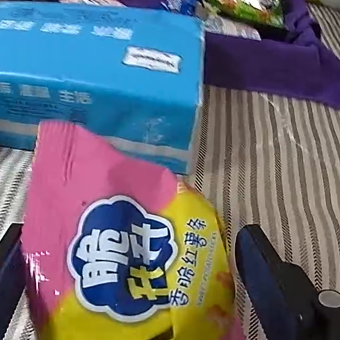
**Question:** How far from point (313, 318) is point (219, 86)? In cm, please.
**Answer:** 20.1 cm

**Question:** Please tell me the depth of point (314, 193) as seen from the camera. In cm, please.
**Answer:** 19.4 cm

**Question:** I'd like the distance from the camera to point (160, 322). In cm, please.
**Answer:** 9.1 cm

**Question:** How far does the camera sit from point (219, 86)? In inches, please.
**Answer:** 9.8 in

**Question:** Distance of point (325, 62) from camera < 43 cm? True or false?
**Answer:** True

